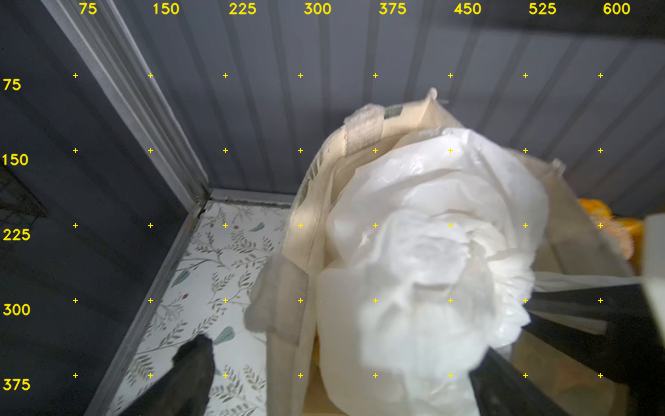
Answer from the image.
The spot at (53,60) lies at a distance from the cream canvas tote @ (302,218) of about 341 mm.
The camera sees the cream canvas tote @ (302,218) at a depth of 165 mm.
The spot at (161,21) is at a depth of 315 mm.
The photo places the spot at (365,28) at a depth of 294 mm.
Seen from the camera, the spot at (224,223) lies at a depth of 462 mm.
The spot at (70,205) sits 311 mm from the camera.
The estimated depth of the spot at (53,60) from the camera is 283 mm.
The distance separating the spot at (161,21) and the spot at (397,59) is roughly 290 mm.
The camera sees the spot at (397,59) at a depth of 314 mm.
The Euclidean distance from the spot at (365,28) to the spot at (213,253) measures 376 mm.
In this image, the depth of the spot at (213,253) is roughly 426 mm.
